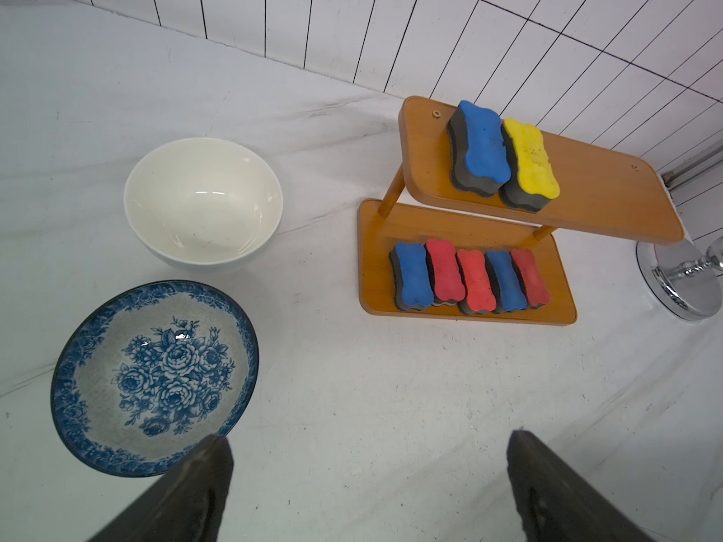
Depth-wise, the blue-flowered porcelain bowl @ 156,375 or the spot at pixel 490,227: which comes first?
the blue-flowered porcelain bowl @ 156,375

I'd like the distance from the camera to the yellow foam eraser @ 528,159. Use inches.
approximately 9.0 inches

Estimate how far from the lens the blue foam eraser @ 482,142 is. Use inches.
approximately 8.7 inches

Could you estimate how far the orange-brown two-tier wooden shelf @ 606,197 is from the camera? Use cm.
approximately 27.3 centimetres

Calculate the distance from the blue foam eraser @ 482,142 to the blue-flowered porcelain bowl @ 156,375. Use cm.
approximately 29.8 centimetres

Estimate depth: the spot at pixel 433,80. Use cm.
approximately 48.1 centimetres

